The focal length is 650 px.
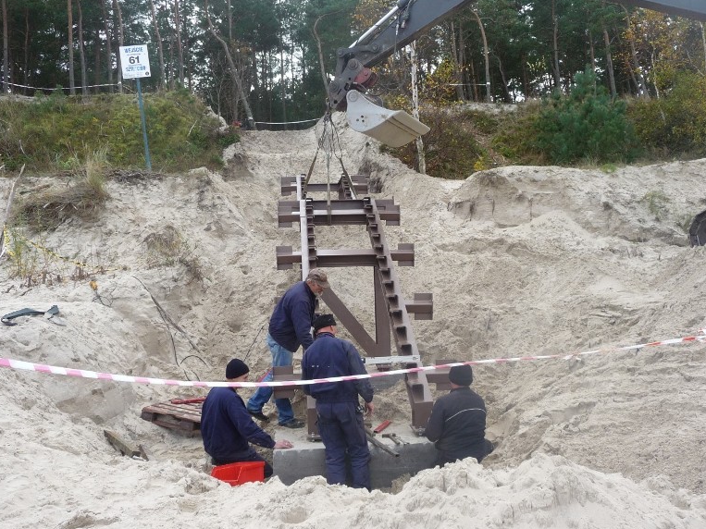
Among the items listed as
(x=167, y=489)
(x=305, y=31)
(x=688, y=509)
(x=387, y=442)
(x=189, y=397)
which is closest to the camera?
(x=688, y=509)

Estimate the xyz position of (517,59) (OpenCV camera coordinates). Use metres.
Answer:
(8.08, -10.05, 31.64)

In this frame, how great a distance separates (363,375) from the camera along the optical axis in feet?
17.9

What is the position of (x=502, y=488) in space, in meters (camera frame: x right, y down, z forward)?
(0.81, 1.21, 3.46)

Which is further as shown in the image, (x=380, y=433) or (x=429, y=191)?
(x=429, y=191)

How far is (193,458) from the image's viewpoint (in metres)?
6.35

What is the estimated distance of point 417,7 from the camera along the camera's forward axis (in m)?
7.17

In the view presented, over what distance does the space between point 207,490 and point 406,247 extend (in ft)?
14.4

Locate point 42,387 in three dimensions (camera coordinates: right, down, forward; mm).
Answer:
(-2751, 1094, 5803)

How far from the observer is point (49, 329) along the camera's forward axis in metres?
6.40

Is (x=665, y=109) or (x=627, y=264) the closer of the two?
(x=627, y=264)

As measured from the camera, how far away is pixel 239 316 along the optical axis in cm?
956

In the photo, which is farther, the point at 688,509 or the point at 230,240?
the point at 230,240

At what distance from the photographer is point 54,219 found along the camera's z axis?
35.3 feet

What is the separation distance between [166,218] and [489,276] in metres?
5.56

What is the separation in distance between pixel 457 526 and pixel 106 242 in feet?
28.6

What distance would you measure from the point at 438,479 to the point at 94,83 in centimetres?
3323

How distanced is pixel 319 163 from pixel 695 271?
37.2 ft

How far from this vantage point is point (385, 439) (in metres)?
5.99

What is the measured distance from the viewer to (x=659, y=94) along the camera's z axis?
2289 centimetres

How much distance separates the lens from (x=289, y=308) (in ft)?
21.6

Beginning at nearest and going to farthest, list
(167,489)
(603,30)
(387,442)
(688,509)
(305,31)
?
1. (688,509)
2. (167,489)
3. (387,442)
4. (603,30)
5. (305,31)

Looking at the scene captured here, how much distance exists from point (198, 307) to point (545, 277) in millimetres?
5072
